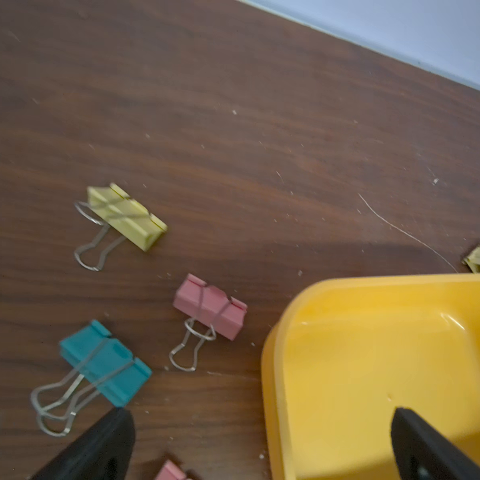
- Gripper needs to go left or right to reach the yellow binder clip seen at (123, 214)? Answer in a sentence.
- Relative to the end effector, the yellow binder clip seen at (123, 214) falls on the left.
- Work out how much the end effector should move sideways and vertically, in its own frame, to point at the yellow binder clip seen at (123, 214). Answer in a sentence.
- The sideways and vertical offset from the gripper's axis to the yellow binder clip seen at (123, 214) is 101 millimetres left and 25 millimetres up.
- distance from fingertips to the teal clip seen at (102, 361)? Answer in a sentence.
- Measured at the fingertips, my distance to the teal clip seen at (102, 361) is 123 millimetres.
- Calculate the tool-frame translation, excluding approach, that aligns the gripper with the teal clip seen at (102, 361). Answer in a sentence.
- The alignment correction needed for the teal clip seen at (102, 361) in the gripper frame is 98 millimetres left and 42 millimetres down.
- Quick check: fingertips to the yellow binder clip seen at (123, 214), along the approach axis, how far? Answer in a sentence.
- Along where the gripper points, the separation between its tips and the yellow binder clip seen at (123, 214) is 130 millimetres.
